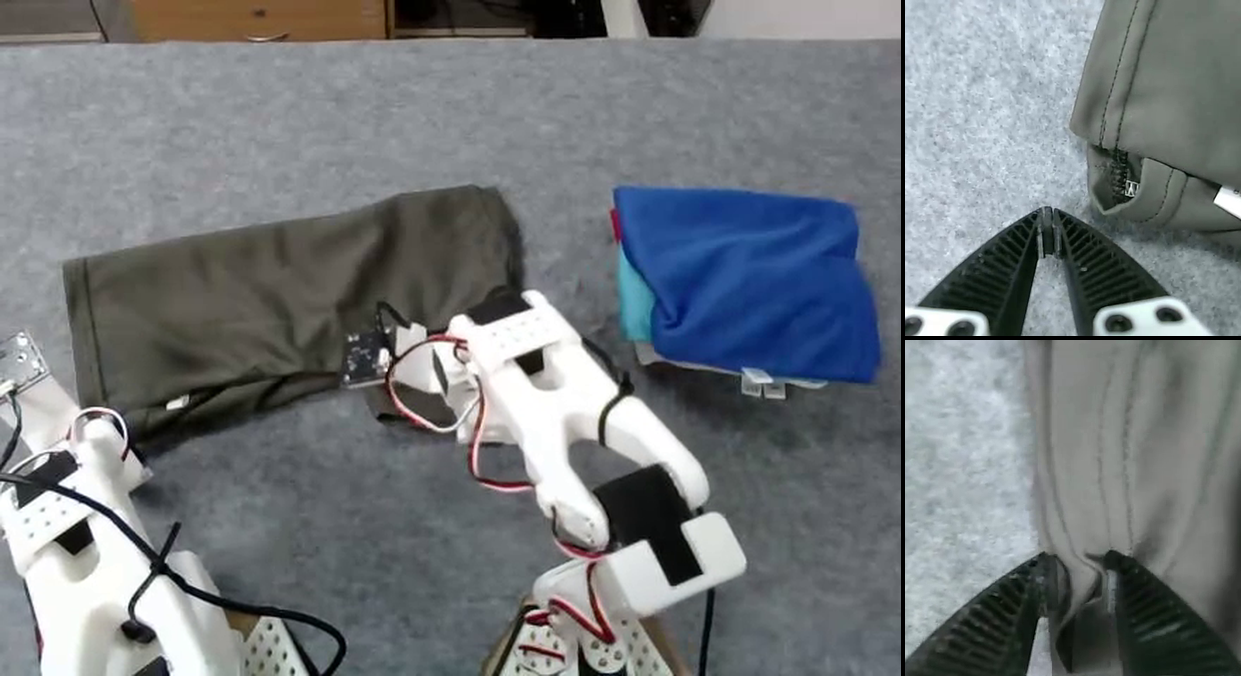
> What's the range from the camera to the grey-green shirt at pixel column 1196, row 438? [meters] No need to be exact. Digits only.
0.10
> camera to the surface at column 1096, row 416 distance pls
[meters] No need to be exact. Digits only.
0.10
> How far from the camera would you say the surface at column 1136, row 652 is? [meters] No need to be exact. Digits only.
0.09
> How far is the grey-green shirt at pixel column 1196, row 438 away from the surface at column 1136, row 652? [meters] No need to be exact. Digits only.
0.05
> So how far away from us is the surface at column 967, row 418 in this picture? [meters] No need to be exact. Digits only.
0.11
